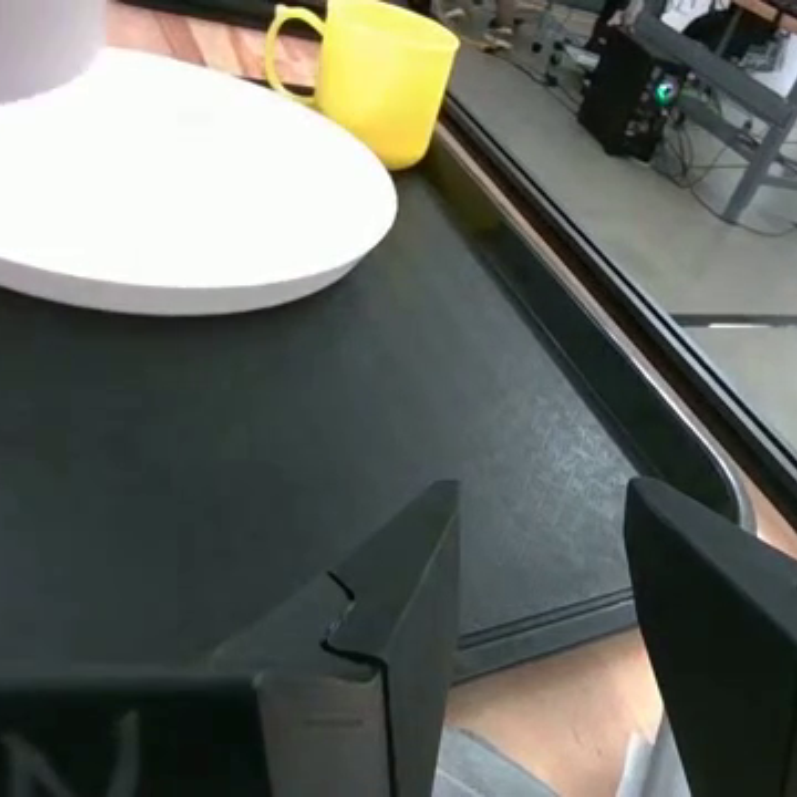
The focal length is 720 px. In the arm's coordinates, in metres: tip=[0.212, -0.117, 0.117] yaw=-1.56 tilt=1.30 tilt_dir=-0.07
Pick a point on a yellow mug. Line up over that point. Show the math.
Yellow mug: pixel (375, 78)
Where the gripper would land: below the picture
Offset right in the picture ≈ -0.072 m
Offset up in the picture ≈ 0.410 m
Picture right, in the arm's axes = (cos(yaw), sin(yaw)) = (cos(-1.56), sin(-1.56)) = (0.011, -1.000)
Picture up, in the arm's axes = (-sin(yaw), cos(yaw)) = (1.000, 0.011)
Move = offset right * picture right + offset up * picture up = -0.072 * (0.011, -1.000) + 0.410 * (1.000, 0.011) = (0.409, 0.077) m
New position = tip + move = (0.212, -0.117) + (0.409, 0.077) = (0.621, -0.040) m
Distance to move = sqrt(0.409^2 + 0.077^2) = 0.416 m
Lined up before the move (within 0.02 m)? 0.416 >= 0.02, so no
